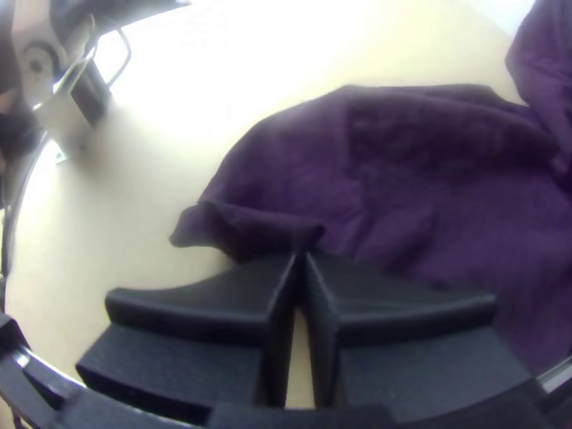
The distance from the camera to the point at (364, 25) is 0.275 m.
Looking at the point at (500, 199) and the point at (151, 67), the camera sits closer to the point at (500, 199).
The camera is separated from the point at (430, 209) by 0.160 m.
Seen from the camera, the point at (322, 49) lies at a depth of 0.249 m.
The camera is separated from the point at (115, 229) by 0.170 m.
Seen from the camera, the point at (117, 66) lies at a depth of 0.271 m.
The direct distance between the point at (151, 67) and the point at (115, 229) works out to 0.205 m.
